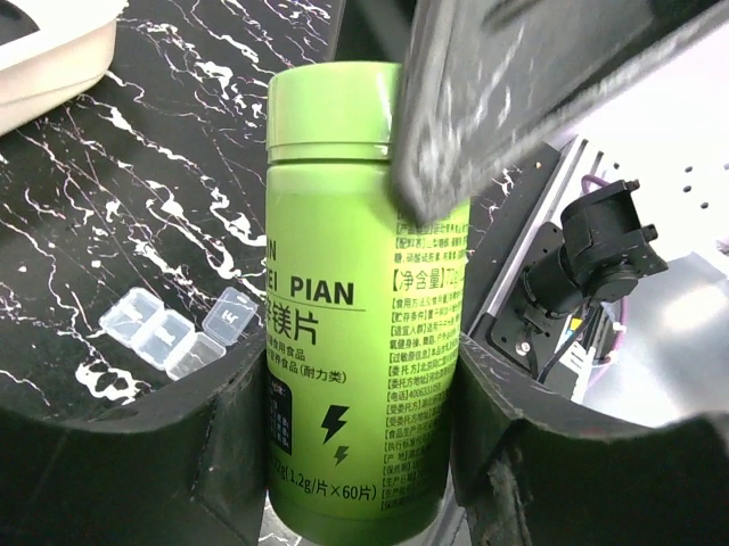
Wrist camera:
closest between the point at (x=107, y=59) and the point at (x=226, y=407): the point at (x=226, y=407)
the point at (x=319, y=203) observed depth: 0.088 m
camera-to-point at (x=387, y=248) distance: 0.089 m
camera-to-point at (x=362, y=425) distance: 0.096 m
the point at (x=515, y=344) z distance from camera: 0.441 m
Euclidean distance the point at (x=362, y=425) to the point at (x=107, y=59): 0.460 m
